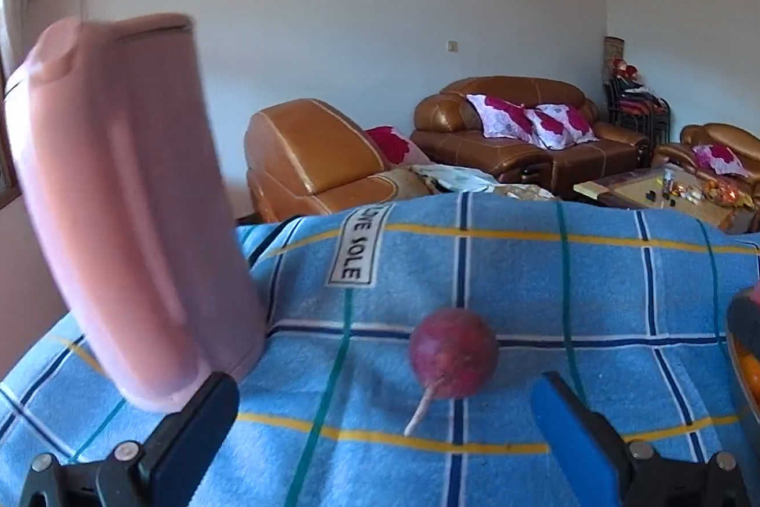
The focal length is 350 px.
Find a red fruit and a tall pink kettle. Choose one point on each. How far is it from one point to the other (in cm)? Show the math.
Red fruit: pixel (452, 347), depth ≈ 17.6 cm
Tall pink kettle: pixel (109, 136), depth ≈ 10.5 cm
Difference in the image plane ≈ 17.5 cm
Depth difference = 17.6 − 10.5 = 7.1 cm
Distance = √(difference in the image plane² + depth difference²) = √(17.5² + 7.1²) = 18.9 cm
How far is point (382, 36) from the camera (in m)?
2.042
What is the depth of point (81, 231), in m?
0.117
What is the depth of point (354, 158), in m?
1.058
